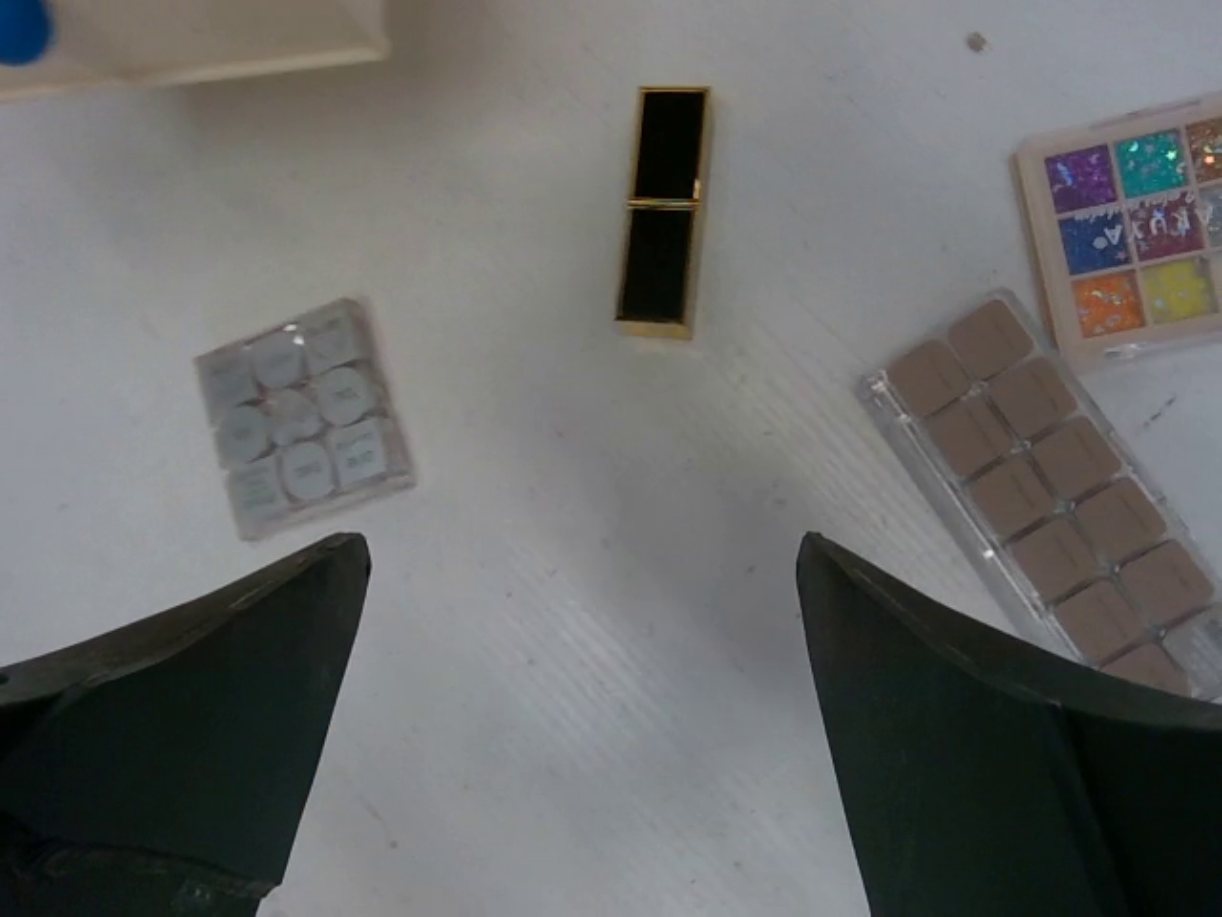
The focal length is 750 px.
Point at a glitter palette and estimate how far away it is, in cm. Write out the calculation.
Pixel: (1121, 195)
Endpoints: (1116, 120), (1164, 344)
Apparent size = √((1164 - 1116)² + (344 - 120)²) = 229 px
True size ≈ 6.9 cm
Depth = focal length × true size / apparent size = 750 × 6.9 / 229 = 22.6 cm
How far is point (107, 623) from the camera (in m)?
0.287
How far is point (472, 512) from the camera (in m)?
0.260
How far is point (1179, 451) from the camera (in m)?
0.218
